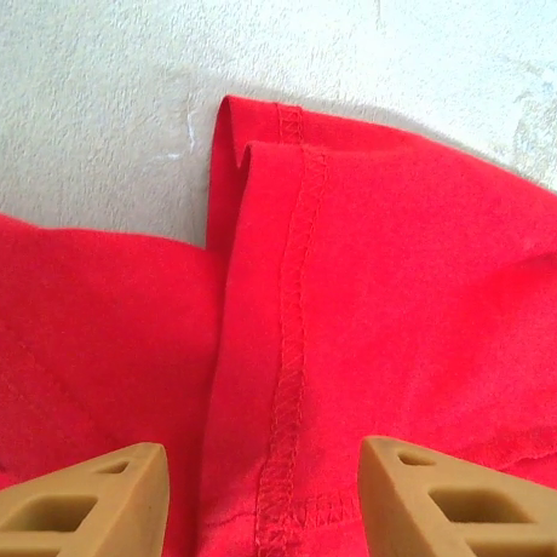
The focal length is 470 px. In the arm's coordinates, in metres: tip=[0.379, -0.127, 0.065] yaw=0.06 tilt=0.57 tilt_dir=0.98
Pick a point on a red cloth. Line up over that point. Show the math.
Red cloth: pixel (385, 285)
Spot straight below the gripper: (216, 417)
Gap right in the picture: about 0.051 m
Gap up in the picture: about 0.034 m
Picture right, in the arm's axes = (cos(yaw), sin(yaw)) = (cos(0.06), sin(0.06)) = (0.998, 0.060)
Picture up, in the arm's axes = (-sin(yaw), cos(yaw)) = (-0.060, 0.998)
Move = gap right * picture right + gap up * picture up = 0.051 * (0.998, 0.060) + 0.034 * (-0.060, 0.998) = (0.049, 0.037) m
Target = tip + move = (0.379, -0.127) + (0.049, 0.037) = (0.428, -0.090) m
Distance to move = sqrt(0.049^2 + 0.037^2) = 0.061 m
Lined up already (within 0.02 m)? 0.061 >= 0.02, so no
